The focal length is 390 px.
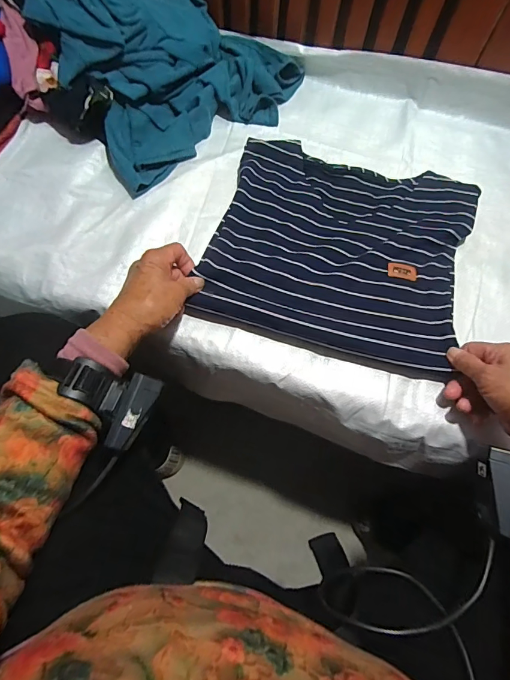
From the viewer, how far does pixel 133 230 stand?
0.491 metres

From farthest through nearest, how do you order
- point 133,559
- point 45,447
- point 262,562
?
point 262,562
point 133,559
point 45,447

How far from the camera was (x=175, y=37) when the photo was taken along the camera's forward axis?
50.7 centimetres

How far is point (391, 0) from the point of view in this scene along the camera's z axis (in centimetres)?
46.5

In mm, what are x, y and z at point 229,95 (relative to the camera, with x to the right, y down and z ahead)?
(-38, -357, 529)

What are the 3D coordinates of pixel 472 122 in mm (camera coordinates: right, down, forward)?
(337, -340, 557)

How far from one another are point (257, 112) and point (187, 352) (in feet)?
1.223

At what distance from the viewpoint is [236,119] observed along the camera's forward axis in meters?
0.554

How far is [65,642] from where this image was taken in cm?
21.7

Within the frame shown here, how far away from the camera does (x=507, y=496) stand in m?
0.330

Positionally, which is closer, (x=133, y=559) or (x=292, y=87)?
(x=133, y=559)

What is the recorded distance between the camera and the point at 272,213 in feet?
1.594

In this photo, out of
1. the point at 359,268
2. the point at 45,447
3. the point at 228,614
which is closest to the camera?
the point at 228,614

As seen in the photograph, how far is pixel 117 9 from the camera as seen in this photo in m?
0.459

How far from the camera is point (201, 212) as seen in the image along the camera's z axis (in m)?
0.508

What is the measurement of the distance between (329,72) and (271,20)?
11.4 centimetres

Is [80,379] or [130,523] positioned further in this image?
[130,523]

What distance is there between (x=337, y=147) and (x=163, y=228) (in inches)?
11.23

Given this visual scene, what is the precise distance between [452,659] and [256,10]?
2.589 ft

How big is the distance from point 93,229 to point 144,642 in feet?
1.430

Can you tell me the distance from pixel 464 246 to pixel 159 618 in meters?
0.516

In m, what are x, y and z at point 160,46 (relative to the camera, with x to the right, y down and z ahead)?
(-0.133, -0.412, 0.504)

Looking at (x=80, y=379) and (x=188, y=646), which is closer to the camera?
(x=188, y=646)
